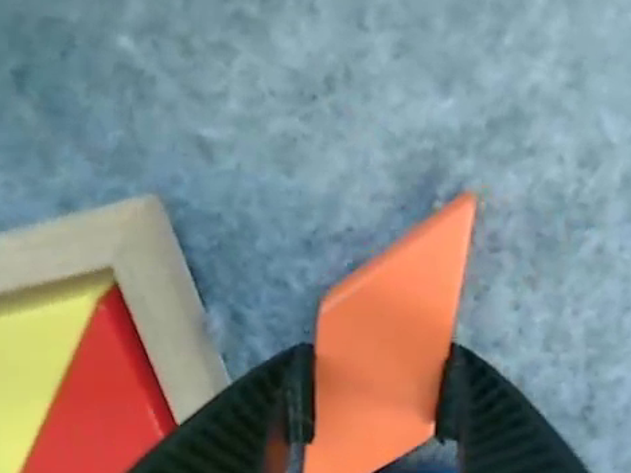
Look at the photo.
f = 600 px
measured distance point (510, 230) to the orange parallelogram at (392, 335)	2.9 cm.
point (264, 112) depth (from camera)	10.9 cm.
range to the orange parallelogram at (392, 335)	11.1 cm.
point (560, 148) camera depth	10.4 cm.
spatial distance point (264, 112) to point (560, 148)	5.2 cm.
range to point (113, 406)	12.0 cm.
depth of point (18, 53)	11.2 cm.
